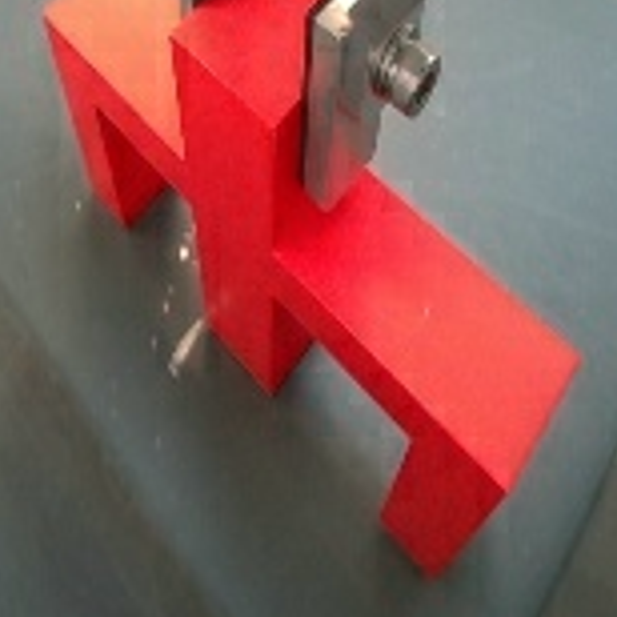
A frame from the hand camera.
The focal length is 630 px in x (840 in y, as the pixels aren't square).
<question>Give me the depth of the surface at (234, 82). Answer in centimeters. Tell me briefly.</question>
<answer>Its depth is about 13.0 cm.</answer>
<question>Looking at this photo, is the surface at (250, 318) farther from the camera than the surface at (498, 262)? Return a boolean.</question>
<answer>false</answer>
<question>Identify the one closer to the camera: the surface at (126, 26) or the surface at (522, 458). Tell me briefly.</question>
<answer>The surface at (522, 458), I think.</answer>
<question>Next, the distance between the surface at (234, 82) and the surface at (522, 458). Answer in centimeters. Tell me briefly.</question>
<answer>Close to 8.7 cm.</answer>
